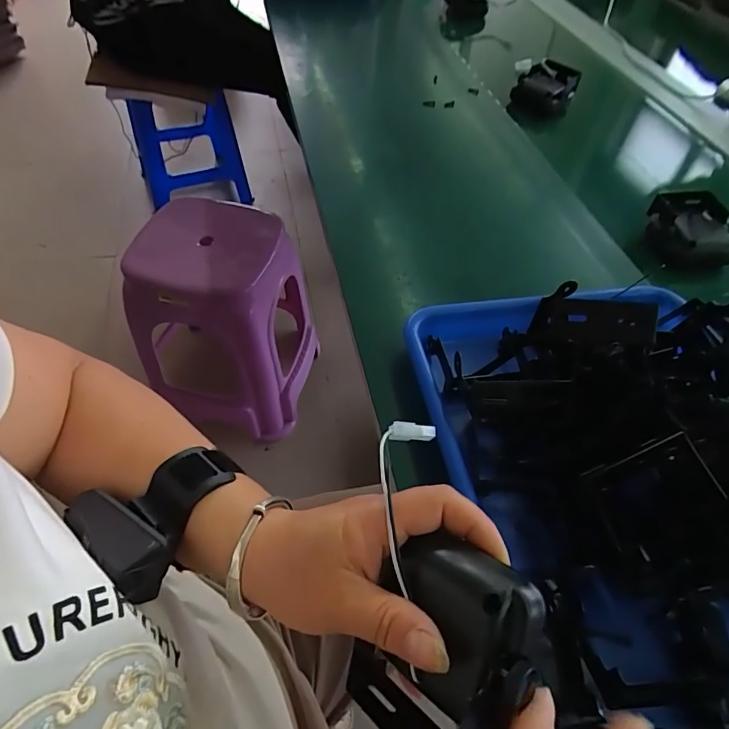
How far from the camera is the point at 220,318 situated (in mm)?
893

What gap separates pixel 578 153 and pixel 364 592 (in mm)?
1653

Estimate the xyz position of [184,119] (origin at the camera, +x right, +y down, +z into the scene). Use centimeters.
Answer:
(-64.8, -88.4, 168.0)

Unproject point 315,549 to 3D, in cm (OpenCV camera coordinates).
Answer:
(-2.2, 8.4, 21.1)

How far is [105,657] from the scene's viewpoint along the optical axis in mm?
181

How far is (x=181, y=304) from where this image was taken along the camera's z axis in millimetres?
864

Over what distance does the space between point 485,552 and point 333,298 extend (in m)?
1.47

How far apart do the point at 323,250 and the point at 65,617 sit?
1436mm

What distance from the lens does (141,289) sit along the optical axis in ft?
2.83

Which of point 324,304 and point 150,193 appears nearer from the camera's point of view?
point 324,304

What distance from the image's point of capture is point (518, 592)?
7.27 inches

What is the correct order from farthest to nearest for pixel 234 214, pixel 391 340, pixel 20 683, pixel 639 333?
pixel 234 214 > pixel 391 340 > pixel 639 333 > pixel 20 683

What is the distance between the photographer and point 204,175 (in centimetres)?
170.5

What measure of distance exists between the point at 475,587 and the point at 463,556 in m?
0.01

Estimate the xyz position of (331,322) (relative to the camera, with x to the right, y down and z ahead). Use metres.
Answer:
(-0.121, -0.157, 1.727)

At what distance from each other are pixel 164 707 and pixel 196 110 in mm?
1763

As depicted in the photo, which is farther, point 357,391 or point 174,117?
point 174,117

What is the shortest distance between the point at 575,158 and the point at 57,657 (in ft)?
5.75

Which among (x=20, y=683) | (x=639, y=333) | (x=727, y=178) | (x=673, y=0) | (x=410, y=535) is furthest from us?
(x=673, y=0)

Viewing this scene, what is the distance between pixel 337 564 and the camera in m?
0.21

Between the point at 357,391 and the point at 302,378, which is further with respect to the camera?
the point at 357,391

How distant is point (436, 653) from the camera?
18.3 cm

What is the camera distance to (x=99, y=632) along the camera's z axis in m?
0.18
